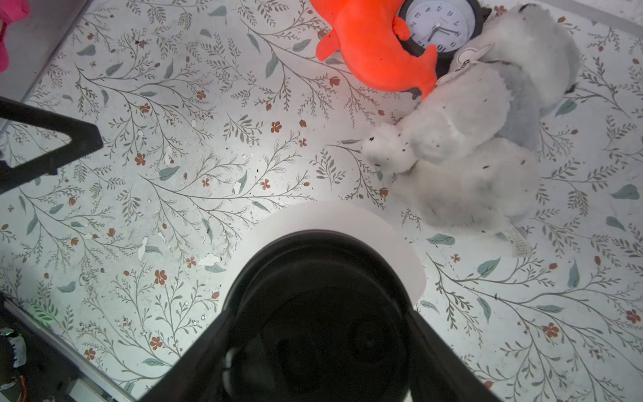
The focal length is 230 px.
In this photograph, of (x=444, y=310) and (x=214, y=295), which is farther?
(x=214, y=295)

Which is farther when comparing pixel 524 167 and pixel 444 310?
pixel 444 310

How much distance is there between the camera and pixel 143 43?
0.365 meters

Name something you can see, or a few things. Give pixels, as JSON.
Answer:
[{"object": "black lid", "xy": [313, 264]}]

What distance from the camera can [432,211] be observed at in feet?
0.783

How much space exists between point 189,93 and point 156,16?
0.489 feet

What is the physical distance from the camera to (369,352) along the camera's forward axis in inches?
3.65

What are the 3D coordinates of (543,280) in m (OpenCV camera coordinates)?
(0.271, 0.094, 0.271)

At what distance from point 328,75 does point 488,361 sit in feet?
1.311

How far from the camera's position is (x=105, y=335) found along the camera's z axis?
30.4cm

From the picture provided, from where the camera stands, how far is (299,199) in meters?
0.310

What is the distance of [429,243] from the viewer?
0.288 meters

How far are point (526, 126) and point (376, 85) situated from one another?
15.7 cm

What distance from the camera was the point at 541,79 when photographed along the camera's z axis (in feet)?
0.706

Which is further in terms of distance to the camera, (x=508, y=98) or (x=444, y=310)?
(x=444, y=310)

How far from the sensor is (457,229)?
0.225m

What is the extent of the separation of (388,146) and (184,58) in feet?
1.137

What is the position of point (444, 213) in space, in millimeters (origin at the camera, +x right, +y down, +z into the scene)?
(127, 16, 226)
